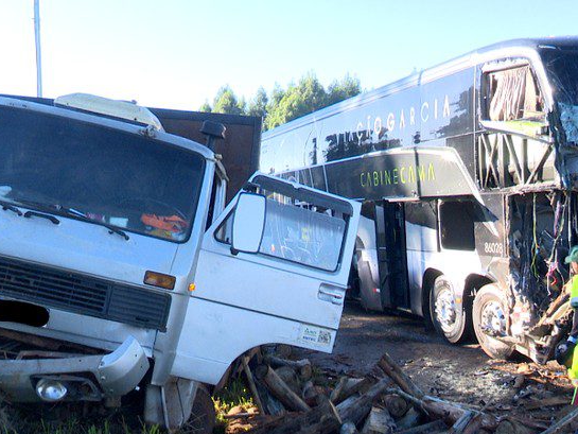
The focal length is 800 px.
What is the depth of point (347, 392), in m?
6.852
